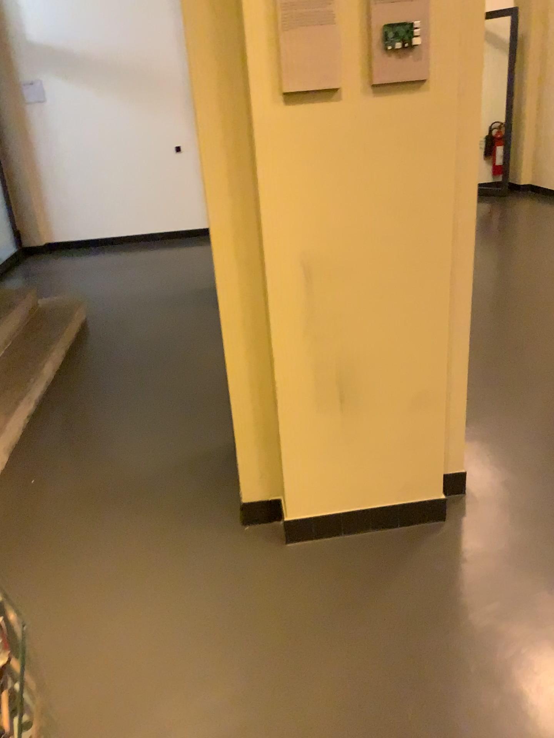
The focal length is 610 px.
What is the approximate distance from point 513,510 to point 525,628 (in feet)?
1.76

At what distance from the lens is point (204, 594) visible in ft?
6.26

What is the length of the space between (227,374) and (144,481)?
2.59 ft

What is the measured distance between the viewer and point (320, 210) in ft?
5.53

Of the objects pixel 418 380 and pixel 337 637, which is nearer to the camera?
pixel 337 637

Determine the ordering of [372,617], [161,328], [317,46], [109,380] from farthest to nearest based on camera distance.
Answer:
[161,328] > [109,380] > [372,617] > [317,46]

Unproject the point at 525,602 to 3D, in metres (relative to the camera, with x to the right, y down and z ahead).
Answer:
(0.72, 0.70, 1.78)

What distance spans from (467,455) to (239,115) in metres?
1.66

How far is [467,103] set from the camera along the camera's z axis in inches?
71.2

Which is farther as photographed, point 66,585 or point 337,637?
point 66,585

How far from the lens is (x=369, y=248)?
68.7 inches

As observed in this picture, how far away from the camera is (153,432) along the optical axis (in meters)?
2.92

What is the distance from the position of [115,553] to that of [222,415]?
1039mm

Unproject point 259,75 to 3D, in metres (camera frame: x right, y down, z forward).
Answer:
(-0.04, -0.73, 1.56)

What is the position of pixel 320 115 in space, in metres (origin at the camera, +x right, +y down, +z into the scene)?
(0.12, -0.64, 1.59)

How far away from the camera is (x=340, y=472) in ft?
6.63

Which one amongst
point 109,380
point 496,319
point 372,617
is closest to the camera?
point 372,617

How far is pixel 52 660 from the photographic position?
5.65 feet

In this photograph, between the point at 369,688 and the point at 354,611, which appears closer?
the point at 369,688

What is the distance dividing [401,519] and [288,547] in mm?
406

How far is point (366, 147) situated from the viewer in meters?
1.64

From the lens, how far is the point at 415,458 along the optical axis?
207cm

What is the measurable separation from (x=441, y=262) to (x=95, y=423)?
1928mm
